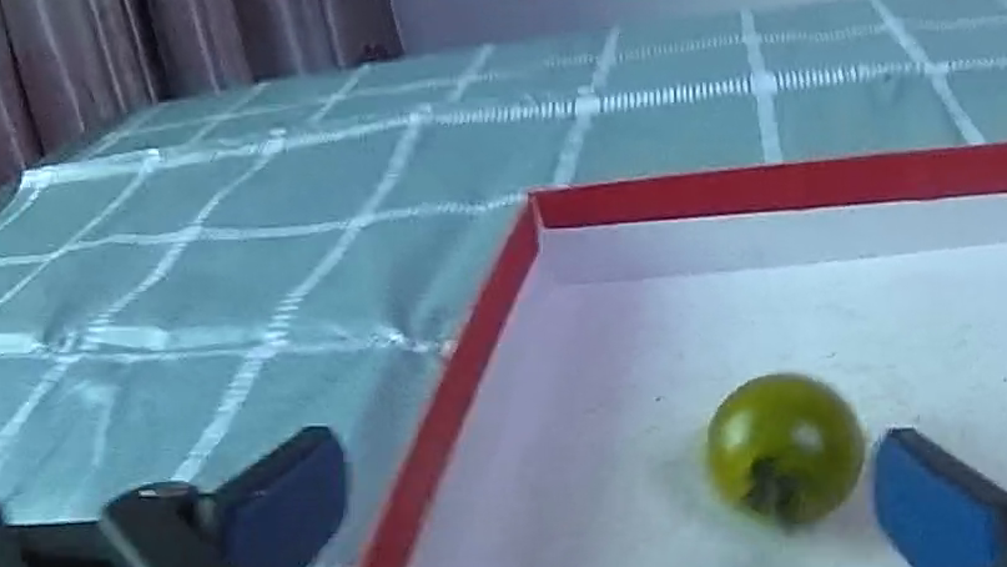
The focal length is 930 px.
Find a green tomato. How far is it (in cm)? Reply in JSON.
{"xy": [786, 446], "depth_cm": 18.6}
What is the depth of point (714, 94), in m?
0.469
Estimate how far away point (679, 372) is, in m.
0.256
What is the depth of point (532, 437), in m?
0.240
